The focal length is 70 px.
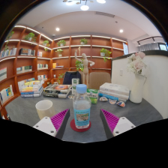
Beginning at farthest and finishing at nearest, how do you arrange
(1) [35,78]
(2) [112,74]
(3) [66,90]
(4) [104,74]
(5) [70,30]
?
(5) [70,30] > (1) [35,78] > (2) [112,74] > (4) [104,74] > (3) [66,90]

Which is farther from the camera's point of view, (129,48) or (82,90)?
(129,48)

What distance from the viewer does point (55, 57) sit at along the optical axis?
2356 mm

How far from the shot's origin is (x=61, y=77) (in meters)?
2.441

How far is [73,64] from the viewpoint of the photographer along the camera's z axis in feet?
8.118

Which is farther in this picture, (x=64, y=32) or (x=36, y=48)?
(x=64, y=32)

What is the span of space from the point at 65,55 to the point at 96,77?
198.8 centimetres

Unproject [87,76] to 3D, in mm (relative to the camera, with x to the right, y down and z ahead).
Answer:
(22, -50, 488)

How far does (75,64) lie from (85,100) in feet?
8.038

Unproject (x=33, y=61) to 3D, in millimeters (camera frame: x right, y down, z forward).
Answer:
(-1621, -691, 1504)

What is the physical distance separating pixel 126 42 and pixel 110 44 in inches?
39.31

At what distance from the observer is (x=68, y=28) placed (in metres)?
1.771

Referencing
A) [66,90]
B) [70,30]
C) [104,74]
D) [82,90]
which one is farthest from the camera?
[70,30]

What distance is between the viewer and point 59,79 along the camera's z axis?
2.503 meters

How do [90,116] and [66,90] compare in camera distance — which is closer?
[90,116]

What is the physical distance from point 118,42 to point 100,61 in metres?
1.386

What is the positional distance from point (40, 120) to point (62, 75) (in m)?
2.410

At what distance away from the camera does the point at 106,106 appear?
1.224 ft

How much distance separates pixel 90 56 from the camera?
2333mm

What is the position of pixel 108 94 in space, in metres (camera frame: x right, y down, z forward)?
(0.177, 0.078, 0.460)

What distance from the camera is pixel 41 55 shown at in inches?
71.25

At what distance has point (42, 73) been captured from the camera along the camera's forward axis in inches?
81.20

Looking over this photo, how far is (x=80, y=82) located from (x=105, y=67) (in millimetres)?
1726
